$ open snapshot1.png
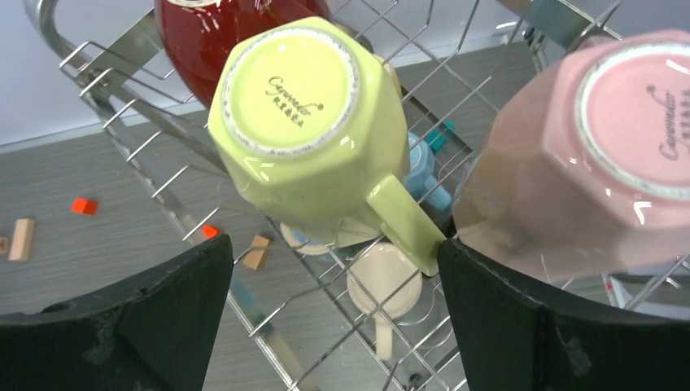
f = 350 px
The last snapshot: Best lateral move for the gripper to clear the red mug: right.
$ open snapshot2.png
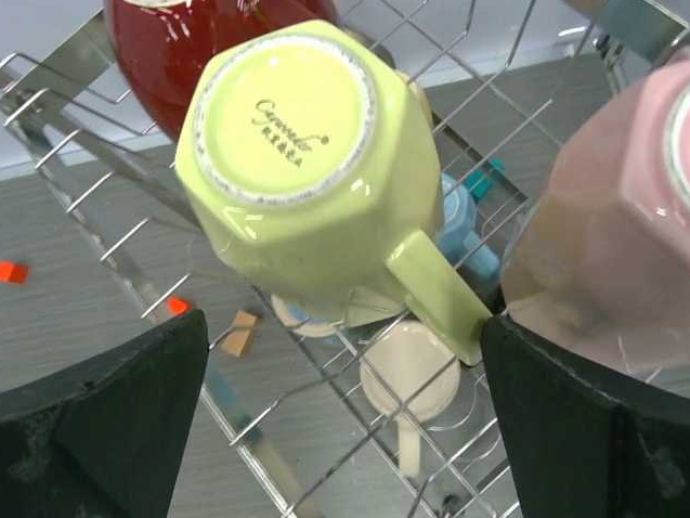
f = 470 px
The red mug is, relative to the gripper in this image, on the left.
